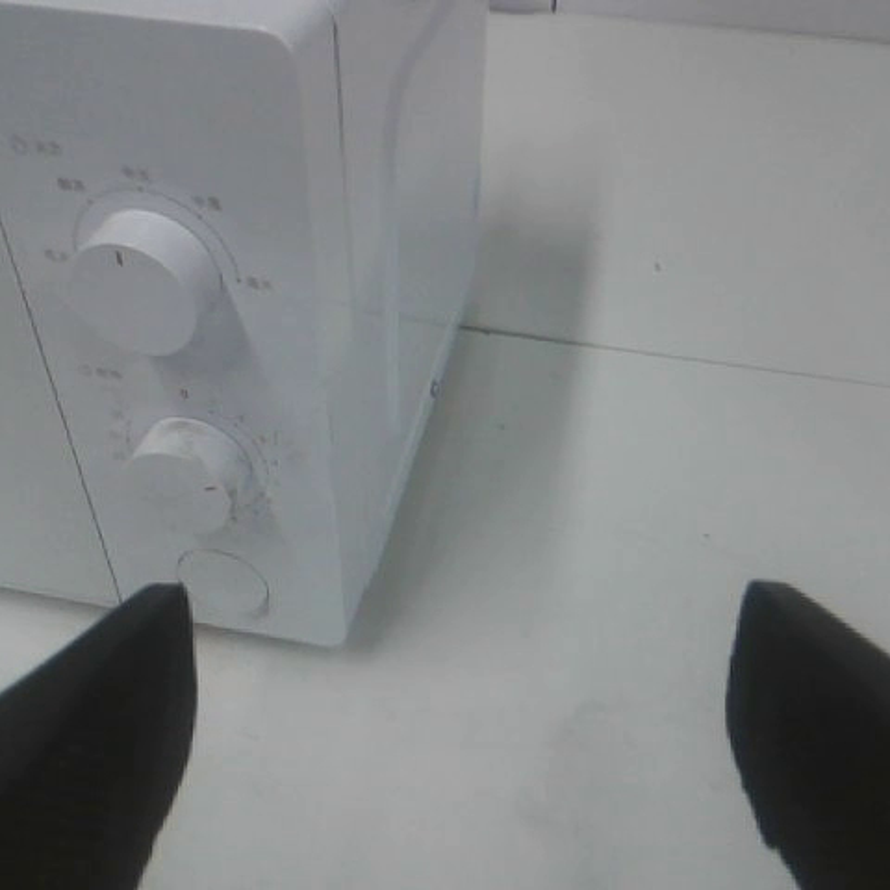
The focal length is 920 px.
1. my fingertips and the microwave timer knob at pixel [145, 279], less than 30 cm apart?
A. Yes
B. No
A
